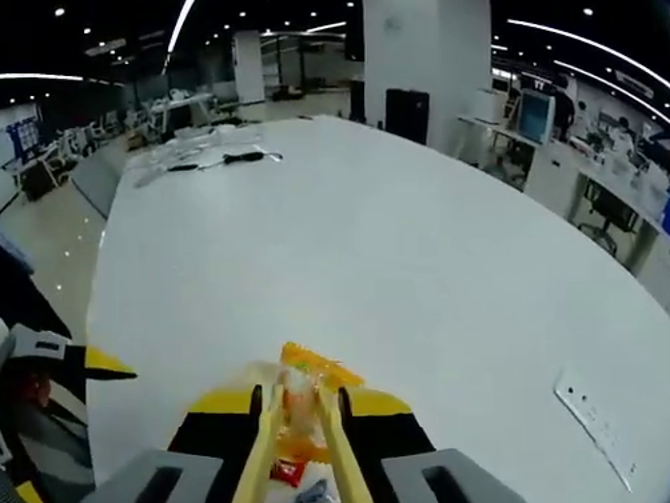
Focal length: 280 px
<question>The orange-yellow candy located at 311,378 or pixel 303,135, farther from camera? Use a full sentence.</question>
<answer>Of the orange-yellow candy located at 311,378 and pixel 303,135, the more distant from the viewpoint is pixel 303,135.</answer>
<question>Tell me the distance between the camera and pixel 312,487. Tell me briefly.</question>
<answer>The distance from the camera to pixel 312,487 is 19.4 centimeters.</answer>
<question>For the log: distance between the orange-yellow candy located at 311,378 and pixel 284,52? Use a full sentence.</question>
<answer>A string stretched from the orange-yellow candy located at 311,378 to pixel 284,52 would measure 663.6 centimeters.</answer>
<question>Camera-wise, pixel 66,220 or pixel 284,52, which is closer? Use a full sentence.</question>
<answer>Weighing pixel 66,220 against pixel 284,52 for camera distance, the nearer is pixel 66,220.</answer>
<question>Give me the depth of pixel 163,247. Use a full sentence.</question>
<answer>From the look of it, pixel 163,247 is 50.9 centimeters from the camera.</answer>
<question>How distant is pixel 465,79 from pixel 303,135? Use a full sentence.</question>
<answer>A straight line from pixel 303,135 to pixel 465,79 would be 215.1 centimeters long.</answer>
